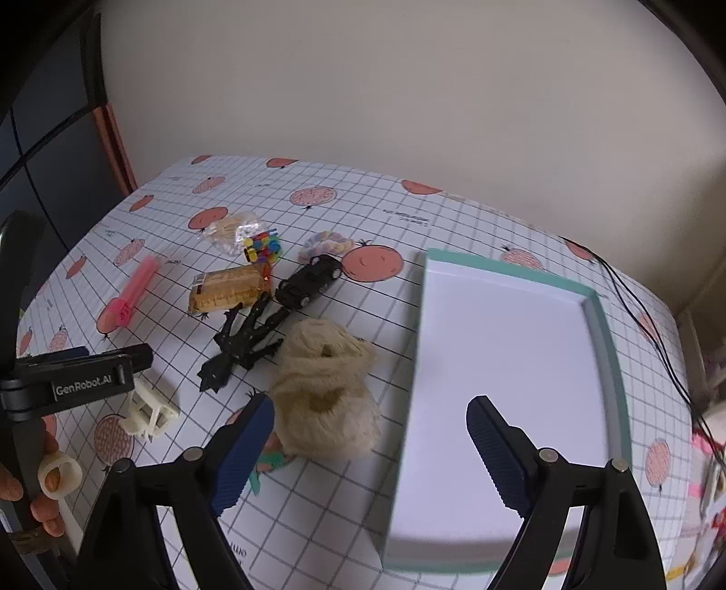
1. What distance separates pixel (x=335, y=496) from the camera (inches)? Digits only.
7.0
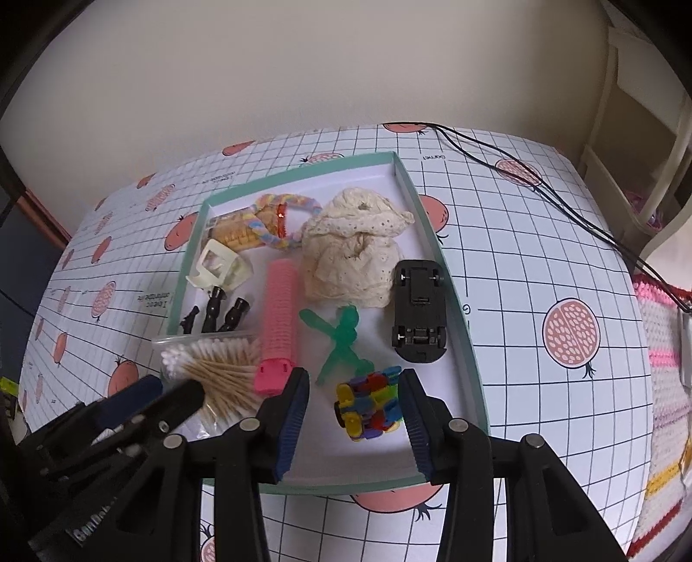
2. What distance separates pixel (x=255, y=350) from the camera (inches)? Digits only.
7.0
